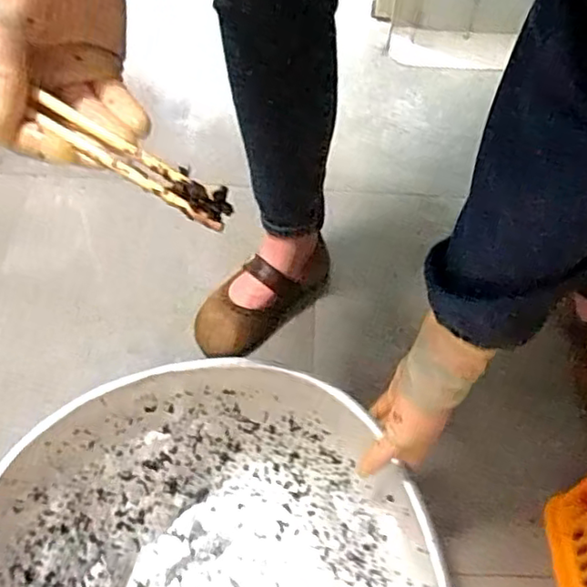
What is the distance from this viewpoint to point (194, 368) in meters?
0.599

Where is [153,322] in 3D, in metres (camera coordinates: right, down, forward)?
(-0.195, 0.052, 0.886)

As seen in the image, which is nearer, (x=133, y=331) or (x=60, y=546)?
(x=60, y=546)

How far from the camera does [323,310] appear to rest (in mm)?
879

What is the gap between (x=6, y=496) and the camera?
0.541 meters

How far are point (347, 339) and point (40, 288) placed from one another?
45.1cm

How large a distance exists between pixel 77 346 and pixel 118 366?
0.217ft

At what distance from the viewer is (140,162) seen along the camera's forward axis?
1.027 ft

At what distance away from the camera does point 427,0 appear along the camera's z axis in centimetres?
120.9

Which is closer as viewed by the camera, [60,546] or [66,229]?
[60,546]

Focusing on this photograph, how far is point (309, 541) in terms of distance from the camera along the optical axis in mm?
592

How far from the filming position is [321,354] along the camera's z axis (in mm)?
825

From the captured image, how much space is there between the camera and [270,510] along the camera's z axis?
0.616 m

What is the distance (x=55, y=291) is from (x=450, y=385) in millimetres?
661

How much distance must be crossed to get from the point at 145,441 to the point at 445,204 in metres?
0.749

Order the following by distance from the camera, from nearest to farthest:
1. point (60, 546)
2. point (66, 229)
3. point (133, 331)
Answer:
1. point (60, 546)
2. point (133, 331)
3. point (66, 229)

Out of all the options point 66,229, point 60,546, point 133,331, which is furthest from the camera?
point 66,229

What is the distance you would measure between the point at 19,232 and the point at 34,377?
25.9cm

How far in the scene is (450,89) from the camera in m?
1.184

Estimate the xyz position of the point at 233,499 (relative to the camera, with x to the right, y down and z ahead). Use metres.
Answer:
(-0.062, 0.222, 0.621)

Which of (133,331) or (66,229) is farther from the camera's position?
(66,229)

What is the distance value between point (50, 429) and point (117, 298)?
37.3 centimetres

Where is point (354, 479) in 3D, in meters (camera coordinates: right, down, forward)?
(0.063, 0.189, 0.581)
